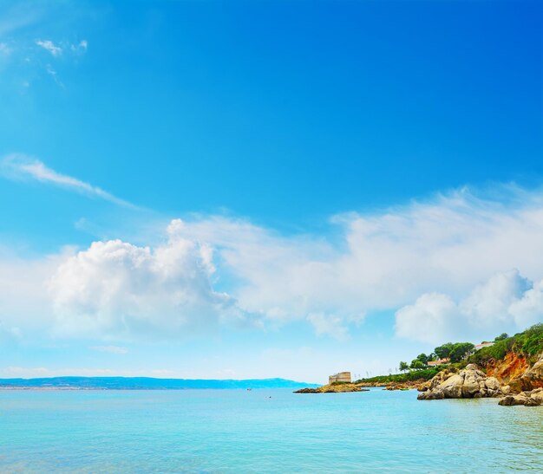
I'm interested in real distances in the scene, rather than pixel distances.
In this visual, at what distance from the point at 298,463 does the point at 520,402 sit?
46.9 m

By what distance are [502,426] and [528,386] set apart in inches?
1393

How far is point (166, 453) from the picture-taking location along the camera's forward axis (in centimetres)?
3378

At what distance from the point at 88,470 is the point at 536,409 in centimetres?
5231

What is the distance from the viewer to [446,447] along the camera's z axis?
32.3 meters

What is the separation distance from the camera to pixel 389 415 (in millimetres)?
62312

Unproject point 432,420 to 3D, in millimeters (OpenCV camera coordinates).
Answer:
(19110, 21840, 51094)

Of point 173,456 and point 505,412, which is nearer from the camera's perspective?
point 173,456

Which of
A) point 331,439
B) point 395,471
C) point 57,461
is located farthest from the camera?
point 331,439

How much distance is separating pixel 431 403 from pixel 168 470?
65.6 m

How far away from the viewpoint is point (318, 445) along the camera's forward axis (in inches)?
1426

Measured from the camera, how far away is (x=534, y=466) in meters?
24.4

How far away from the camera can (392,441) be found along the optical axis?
36.9m

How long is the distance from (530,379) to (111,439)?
2466 inches

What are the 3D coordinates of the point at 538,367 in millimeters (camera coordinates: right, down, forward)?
(41230, 20246, 66500)

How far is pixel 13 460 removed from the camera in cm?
3159

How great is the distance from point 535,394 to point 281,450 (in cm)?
4394

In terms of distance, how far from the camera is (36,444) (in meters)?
40.3

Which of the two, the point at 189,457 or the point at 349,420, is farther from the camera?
the point at 349,420

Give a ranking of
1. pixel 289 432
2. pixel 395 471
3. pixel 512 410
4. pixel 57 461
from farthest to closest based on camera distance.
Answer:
pixel 512 410, pixel 289 432, pixel 57 461, pixel 395 471

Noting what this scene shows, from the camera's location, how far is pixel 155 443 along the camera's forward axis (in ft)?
132

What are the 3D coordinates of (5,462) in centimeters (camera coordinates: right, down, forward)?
(-1905, 1616, 3083)

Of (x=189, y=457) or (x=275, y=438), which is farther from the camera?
(x=275, y=438)
